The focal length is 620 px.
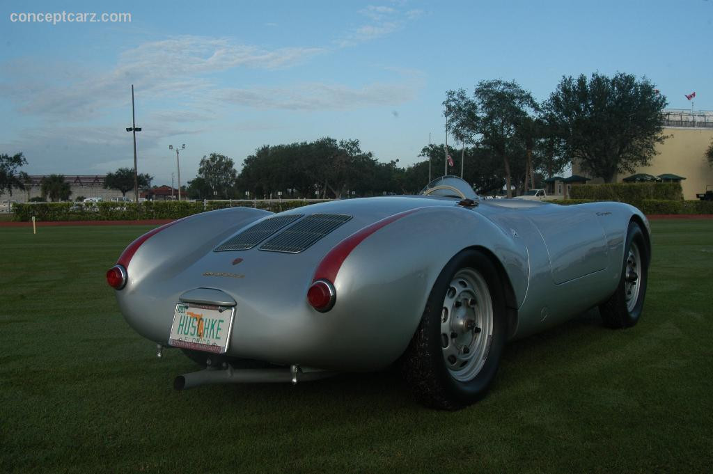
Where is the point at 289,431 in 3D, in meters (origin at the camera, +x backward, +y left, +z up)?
(-2.79, 0.30, -0.87)

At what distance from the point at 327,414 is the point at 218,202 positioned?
3827 cm

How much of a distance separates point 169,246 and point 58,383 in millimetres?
1019

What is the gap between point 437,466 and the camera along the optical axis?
237 cm

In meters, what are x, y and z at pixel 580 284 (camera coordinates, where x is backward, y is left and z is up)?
(-3.96, -1.43, -0.30)

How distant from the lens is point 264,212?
437 cm

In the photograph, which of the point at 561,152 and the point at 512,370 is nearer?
the point at 512,370

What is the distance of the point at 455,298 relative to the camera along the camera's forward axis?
10.2ft

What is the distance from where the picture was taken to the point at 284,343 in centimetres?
262

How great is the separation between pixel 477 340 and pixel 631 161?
186 feet

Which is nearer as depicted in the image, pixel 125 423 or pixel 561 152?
pixel 125 423

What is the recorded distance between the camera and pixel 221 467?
240 cm

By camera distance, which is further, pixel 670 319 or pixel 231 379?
pixel 670 319

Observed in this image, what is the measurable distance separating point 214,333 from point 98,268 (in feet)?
25.7

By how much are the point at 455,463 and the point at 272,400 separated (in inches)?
46.6

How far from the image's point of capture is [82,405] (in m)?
3.18

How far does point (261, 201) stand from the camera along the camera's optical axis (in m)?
41.6

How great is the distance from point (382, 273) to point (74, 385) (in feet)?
6.67

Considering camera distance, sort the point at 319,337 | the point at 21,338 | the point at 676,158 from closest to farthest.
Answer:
the point at 319,337 < the point at 21,338 < the point at 676,158

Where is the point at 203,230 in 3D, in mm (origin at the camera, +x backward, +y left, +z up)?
(-3762, 929, 42)

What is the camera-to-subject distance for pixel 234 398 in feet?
10.8

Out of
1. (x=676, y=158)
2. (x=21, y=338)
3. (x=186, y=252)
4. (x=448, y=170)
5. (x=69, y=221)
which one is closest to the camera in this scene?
(x=186, y=252)

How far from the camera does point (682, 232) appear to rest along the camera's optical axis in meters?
17.4
